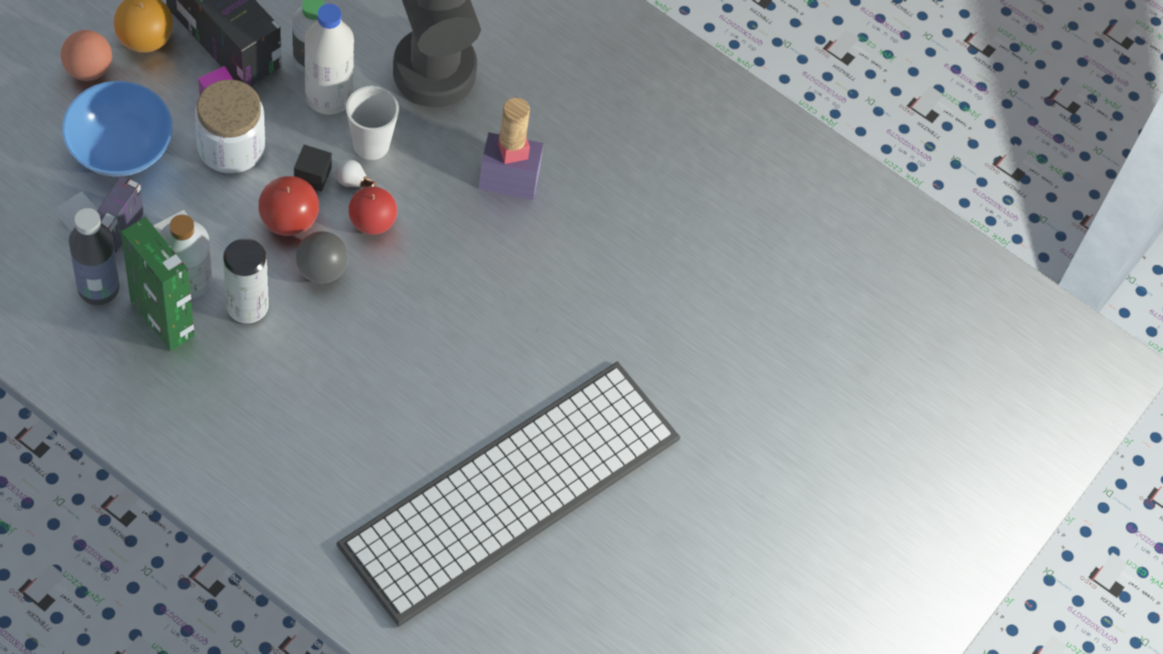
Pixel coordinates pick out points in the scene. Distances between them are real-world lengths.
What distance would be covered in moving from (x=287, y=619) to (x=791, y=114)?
3.996 feet

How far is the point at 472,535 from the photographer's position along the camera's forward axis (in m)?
3.073

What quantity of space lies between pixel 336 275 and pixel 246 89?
0.894 feet

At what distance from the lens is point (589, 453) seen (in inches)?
123.71

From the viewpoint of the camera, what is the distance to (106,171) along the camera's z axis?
3.229 m

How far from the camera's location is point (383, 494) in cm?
310.6

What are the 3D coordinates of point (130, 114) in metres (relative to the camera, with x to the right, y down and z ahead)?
(-0.593, -0.280, 3.314)

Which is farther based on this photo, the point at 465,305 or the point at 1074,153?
the point at 1074,153

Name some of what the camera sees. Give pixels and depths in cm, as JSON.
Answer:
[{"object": "box", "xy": [121, 208], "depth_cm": 317.5}, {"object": "ball", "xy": [321, 256], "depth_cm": 318.1}]

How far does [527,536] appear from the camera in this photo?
308.3cm

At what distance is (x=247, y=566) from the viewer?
3046mm

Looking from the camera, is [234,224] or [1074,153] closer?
[234,224]

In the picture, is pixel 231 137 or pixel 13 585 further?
pixel 13 585

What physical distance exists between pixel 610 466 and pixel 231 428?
1.555ft

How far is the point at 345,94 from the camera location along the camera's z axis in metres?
3.327

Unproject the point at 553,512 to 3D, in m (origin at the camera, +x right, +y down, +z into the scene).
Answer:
(-0.034, 0.229, 3.101)

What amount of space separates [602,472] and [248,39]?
29.06 inches

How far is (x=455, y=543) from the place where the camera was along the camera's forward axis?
3067mm
